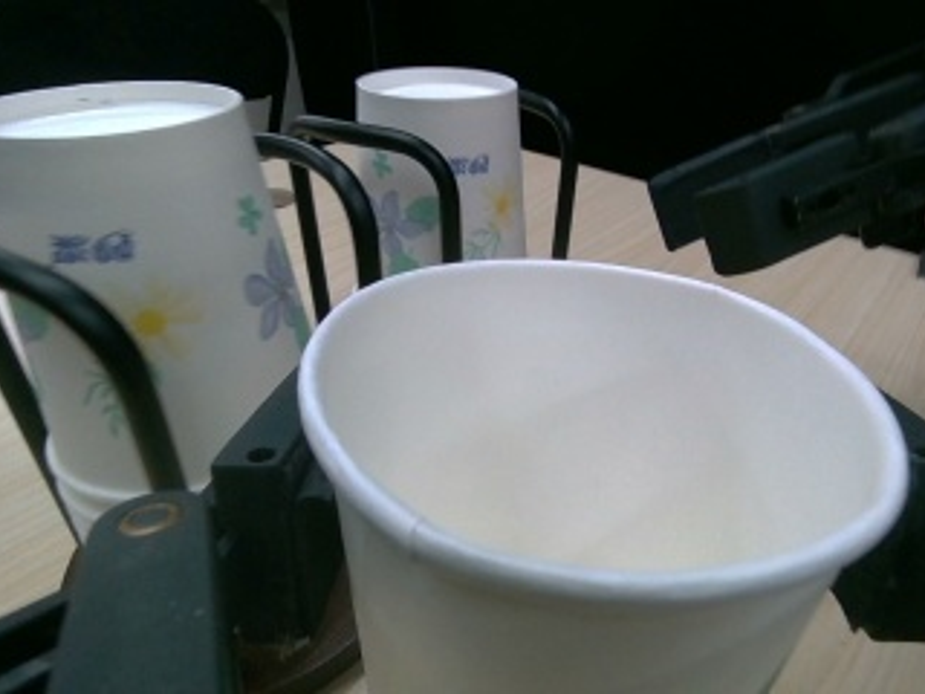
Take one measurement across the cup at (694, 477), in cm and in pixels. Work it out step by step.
Real size ~ 5.5 cm
Opposite edges: (328, 477), (909, 477)
Size in pixels = 909 - 328 = 581 px
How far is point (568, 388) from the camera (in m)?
0.10
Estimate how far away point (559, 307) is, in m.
0.10
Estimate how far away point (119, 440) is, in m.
0.14
